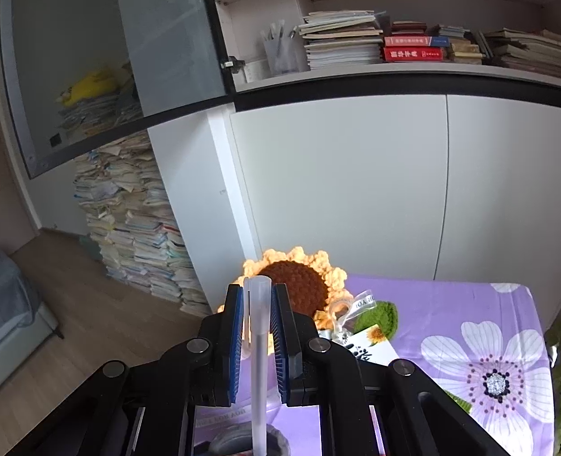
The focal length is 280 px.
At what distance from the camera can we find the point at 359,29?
1.600ft

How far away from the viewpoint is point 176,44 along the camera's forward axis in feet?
1.548

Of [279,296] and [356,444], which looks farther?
[279,296]

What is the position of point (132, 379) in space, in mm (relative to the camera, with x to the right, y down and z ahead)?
(-44, 47, 67)

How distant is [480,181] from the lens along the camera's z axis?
504 mm

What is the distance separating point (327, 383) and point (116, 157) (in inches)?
45.68

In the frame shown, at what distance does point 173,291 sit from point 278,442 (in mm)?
1178

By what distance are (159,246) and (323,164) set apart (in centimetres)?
81.2

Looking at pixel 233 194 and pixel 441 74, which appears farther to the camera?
pixel 233 194

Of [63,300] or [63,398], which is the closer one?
[63,398]

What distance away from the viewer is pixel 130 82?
39.2 centimetres

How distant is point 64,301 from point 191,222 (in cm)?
134.2

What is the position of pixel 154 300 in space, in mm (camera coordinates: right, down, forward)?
(-650, 387, 1302)

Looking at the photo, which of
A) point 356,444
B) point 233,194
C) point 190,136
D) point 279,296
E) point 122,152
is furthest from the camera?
point 122,152

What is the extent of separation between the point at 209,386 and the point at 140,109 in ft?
1.592

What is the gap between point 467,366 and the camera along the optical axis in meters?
0.287

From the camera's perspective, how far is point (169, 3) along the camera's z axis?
43.5 centimetres

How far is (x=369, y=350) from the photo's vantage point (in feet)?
1.077

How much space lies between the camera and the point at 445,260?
63.5 cm

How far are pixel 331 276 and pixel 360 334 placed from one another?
0.369ft

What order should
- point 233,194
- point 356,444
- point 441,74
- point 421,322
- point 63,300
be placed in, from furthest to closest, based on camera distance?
point 63,300
point 233,194
point 441,74
point 421,322
point 356,444

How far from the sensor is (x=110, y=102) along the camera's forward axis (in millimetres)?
362

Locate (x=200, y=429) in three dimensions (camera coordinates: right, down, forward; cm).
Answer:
(-9.7, 26.5, 28.0)
